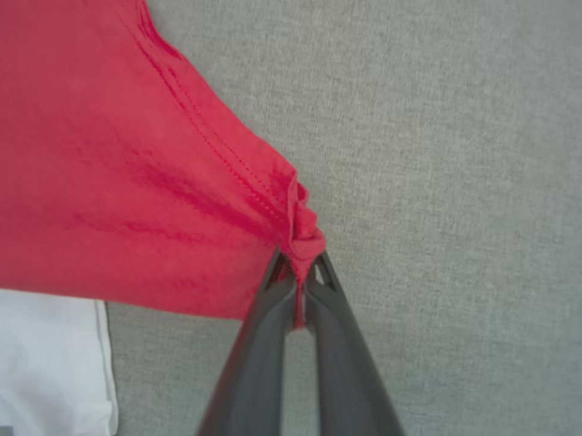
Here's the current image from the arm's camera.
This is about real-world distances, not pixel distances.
From the point at [203, 364], how far is the point at [149, 340]? approx. 1.1 inches
The point at [151, 32] — depth? approx. 5.5 inches
Would you say the point at [149, 340] sits under 2.3 inches away from the camera? no
How far is the point at [536, 175] to the point at [151, 32]? approx. 8.1 inches
The point at [545, 334] to the point at [417, 41], how far? approx. 6.5 inches
